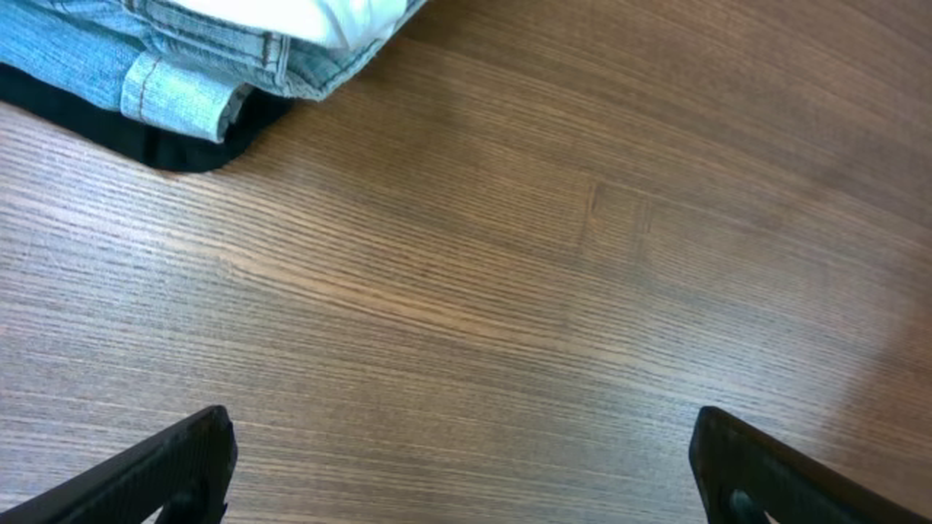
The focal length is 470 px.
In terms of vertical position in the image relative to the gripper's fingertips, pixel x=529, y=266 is further up.
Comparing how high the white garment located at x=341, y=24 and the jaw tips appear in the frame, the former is higher.
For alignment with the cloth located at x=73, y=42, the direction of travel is left.
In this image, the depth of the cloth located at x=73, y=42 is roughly 16.1 cm.
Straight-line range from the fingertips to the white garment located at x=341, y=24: 10.5 cm.
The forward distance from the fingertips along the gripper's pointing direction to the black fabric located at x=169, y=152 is 11.8 cm.
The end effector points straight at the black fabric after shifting 11.9 cm left and 2.9 cm up.
